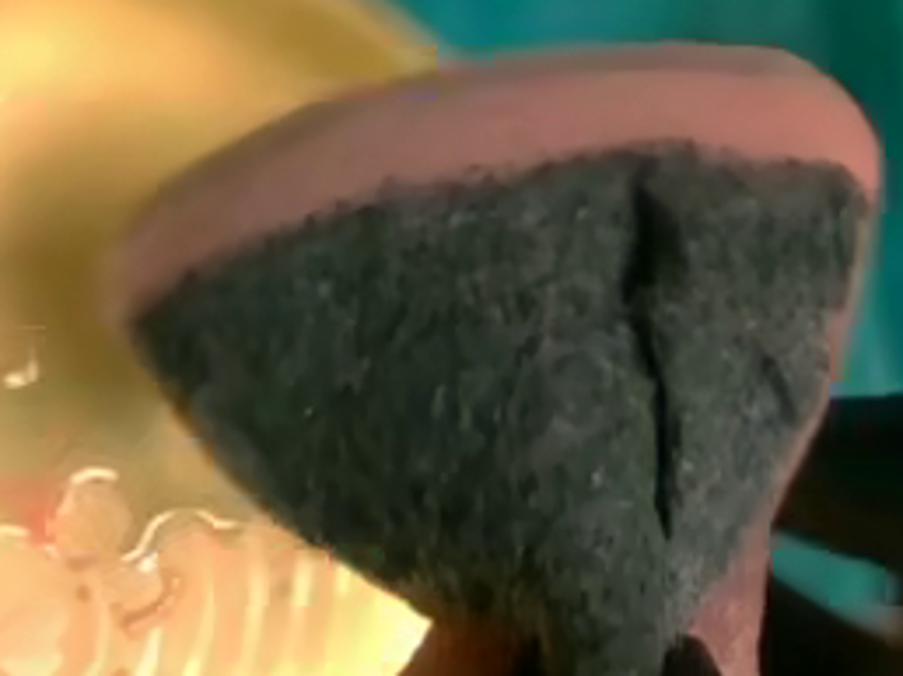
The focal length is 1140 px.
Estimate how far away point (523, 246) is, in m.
0.089
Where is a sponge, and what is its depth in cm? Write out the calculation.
Position in the image: (484, 299)
Edge pixels: (121, 263), (814, 423)
Apparent size = √((814 − 121)² + (423 − 263)²) = 711 px
True size ≈ 5.9 cm
Depth = focal length × true size / apparent size = 1140 × 5.9 / 711 = 9.5 cm
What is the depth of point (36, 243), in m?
0.143
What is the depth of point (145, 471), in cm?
15.6
